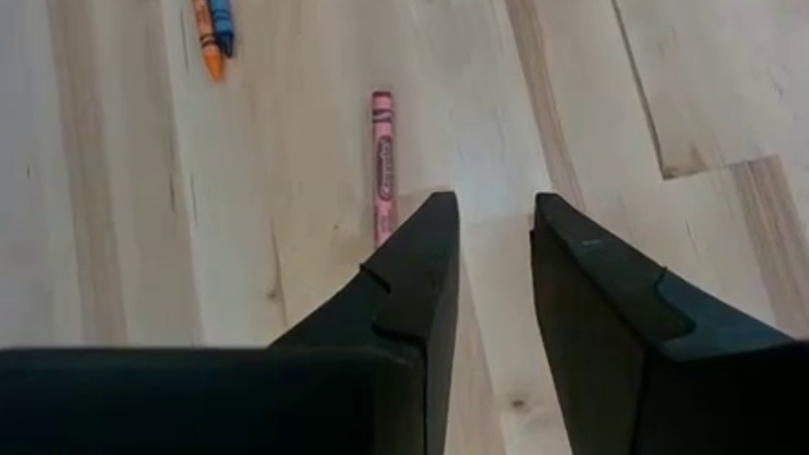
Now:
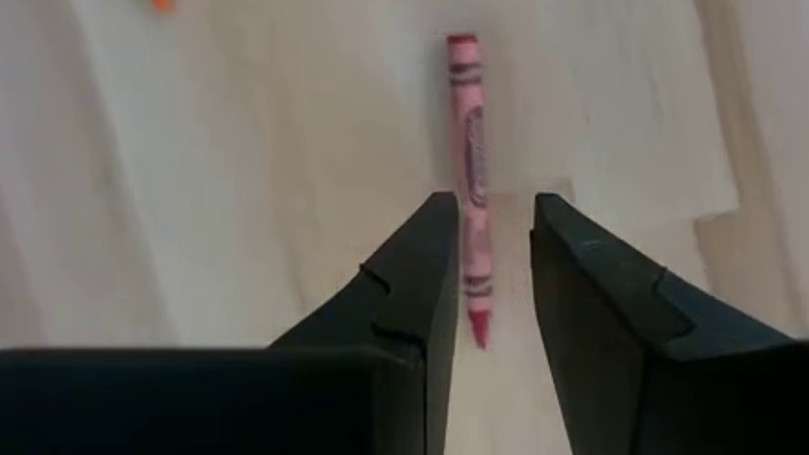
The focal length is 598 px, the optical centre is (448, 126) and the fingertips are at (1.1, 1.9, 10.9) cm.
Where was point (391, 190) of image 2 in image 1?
[336, 191]
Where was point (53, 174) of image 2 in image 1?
[141, 184]
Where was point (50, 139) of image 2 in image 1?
[142, 161]
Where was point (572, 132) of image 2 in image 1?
[446, 153]
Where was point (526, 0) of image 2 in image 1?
[421, 72]
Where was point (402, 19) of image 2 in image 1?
[349, 83]
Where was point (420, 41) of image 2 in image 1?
[357, 96]
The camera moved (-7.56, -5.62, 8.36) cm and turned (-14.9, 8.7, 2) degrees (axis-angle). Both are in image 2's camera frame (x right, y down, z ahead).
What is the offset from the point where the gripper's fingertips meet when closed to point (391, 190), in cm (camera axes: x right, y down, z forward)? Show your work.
In image 1: (336, 191)
Lens distortion: small
Corrected for the turn = (336, 191) rotated by (14.9, -8.7, -2) degrees = (237, 39)
Disparity in x = 237 - 391 = -154 px
Pixels from centre = 237 - 448 = -211 px
Depth = (focal length * move right - pixels from centre * move ahead) / disparity = (598 * (-7.56) - (-211) * 8.36) / (-154) = (-4520.88 - (-1763.96)) / (-154) = -2756.92 / (-154) = 17.9 cm
Right of the camera = (x - centre x) * depth / focal length = (391 - 448) * 17.9 / 598 = -1.7 cm
Down from the camera = (y - centre y) * depth / focal length = (190 - 126) * 17.9 / 598 = 1.9 cm
From the fingertips = (right, down, depth) - fingertips = (-1.7, 1.9, 17.9) - (1.1, 1.9, 10.9) = (-2.8, 0.0, 7.0) cm
Between the fingers? no
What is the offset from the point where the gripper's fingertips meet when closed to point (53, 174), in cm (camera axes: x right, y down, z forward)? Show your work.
In image 1: (141, 184)
Lens distortion: small
Corrected for the turn = (141, 184) rotated by (14.9, -8.7, -2) degrees = (12, 39)
Disparity in y = 39 - 174 = -135 px
Pixels from centre = 39 - 126 = -87 px
Depth = (focal length * move down - pixels from centre * move ahead) / disparity = (598 * (-5.62) - (-87) * 8.36) / (-135) = (-3360.76 - (-727.32)) / (-135) = -2633.44 / (-135) = 19.5 cm
Right of the camera = (x - centre x) * depth / focal length = (53 - 448) * 19.5 / 598 = -12.9 cm
Down from the camera = (y - centre y) * depth / focal length = (174 - 126) * 19.5 / 598 = 1.6 cm
From the fingertips = (right, down, depth) - fingertips = (-12.9, 1.6, 19.5) - (1.1, 1.9, 10.9) = (-14.0, -0.3, 8.6) cm
Between the fingers? no
